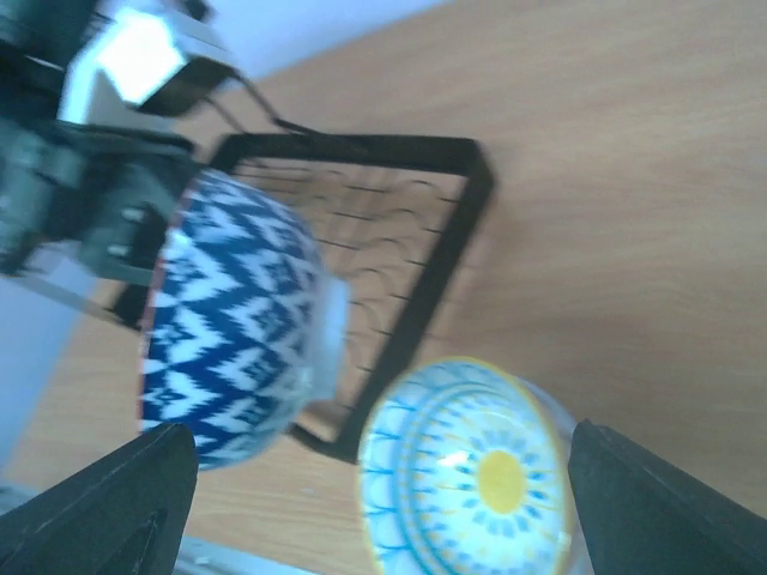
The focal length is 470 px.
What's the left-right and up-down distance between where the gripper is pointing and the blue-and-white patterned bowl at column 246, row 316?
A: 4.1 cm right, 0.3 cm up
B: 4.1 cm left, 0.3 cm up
B
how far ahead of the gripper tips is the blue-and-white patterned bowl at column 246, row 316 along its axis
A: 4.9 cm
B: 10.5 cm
A
